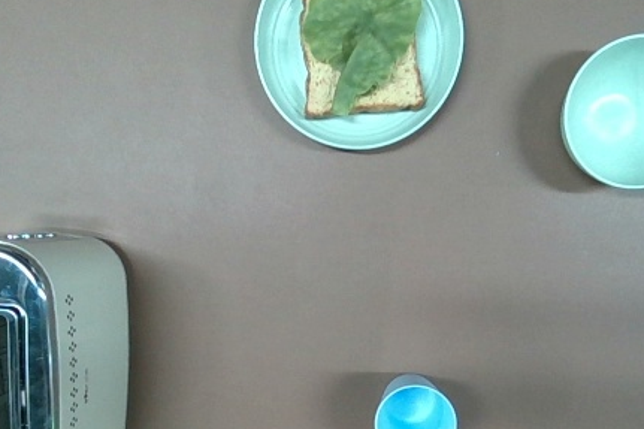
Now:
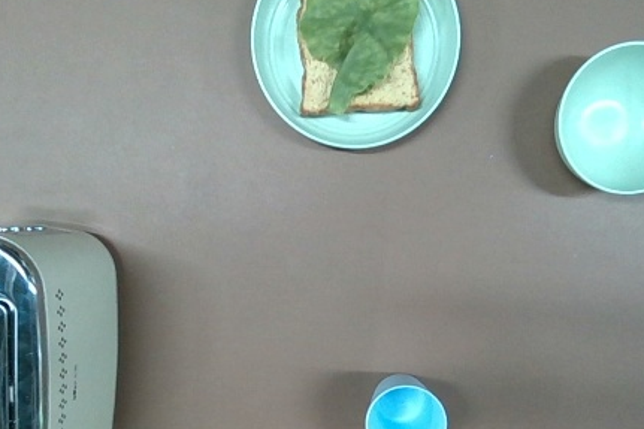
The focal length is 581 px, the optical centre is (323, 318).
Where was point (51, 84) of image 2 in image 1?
[60, 93]
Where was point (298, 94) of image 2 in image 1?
[302, 97]
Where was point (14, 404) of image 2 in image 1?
[26, 408]
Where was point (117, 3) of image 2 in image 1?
[123, 12]
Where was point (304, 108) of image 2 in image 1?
[308, 110]
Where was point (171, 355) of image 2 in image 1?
[181, 358]
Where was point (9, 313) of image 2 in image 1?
[20, 318]
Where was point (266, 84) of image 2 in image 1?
[270, 87]
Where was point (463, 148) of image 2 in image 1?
[469, 147]
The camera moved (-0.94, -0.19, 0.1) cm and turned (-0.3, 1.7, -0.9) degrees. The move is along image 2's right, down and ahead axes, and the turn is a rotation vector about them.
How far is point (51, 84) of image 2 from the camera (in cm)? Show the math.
Same point in image 1: (60, 93)
Lens distortion: small
Corrected for the turn = (60, 93) rotated by (0.3, -1.7, 0.9) degrees = (42, 82)
Parallax in x = 42 - 51 = -9 px, too small to triangulate
Depth by eye ≈ 57.8 cm
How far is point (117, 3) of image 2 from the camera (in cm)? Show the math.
Same point in image 1: (123, 12)
Lens distortion: small
Corrected for the turn = (123, 12) rotated by (0.3, -1.7, 0.9) degrees = (108, 2)
Parallax in x = 108 - 117 = -9 px, too small to triangulate
Depth by eye ≈ 56.5 cm
